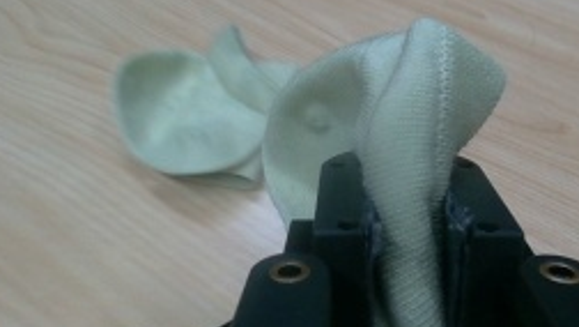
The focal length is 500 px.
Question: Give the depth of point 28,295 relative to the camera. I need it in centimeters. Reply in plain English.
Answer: About 22 cm.

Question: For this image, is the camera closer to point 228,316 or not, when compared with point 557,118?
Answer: Yep.

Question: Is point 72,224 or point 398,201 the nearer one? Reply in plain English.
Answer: Point 398,201 is in front.

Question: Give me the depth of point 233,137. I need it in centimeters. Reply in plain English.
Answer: Roughly 24 cm from the viewpoint.

